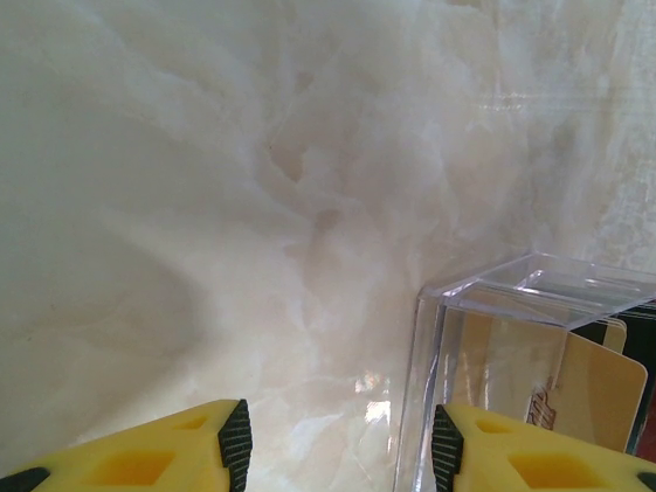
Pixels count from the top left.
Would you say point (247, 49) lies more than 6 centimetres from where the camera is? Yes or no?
yes
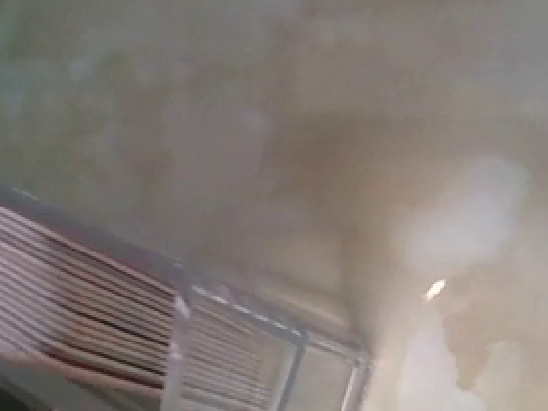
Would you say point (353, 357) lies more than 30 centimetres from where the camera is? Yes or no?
no
